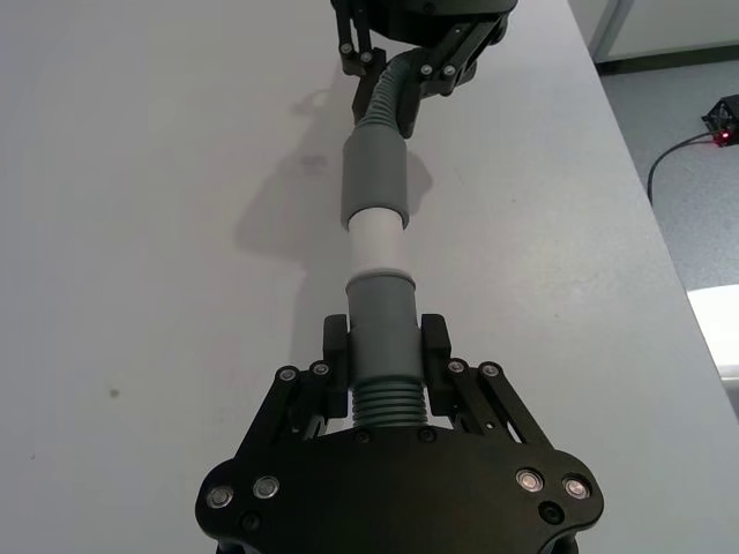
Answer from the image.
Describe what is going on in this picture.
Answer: Two black grippers are at opposite ends of a grey tubular assembly with a white section in the middle, above a pale flat surface. Ribbed grey parts can be seen near each gripper. Off to the right, below the edge of the surface, there is a grey floor with a dark cable and a small black device.
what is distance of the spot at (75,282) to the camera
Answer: 24.7 cm
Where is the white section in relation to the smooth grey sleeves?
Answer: The white section is between the two smooth grey sleeves.
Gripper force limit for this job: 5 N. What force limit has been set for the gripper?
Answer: 5 N
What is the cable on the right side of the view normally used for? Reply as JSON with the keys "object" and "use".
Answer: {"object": "cable", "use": "carrying power or signals to a device"}
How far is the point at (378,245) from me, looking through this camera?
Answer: 16.1 cm
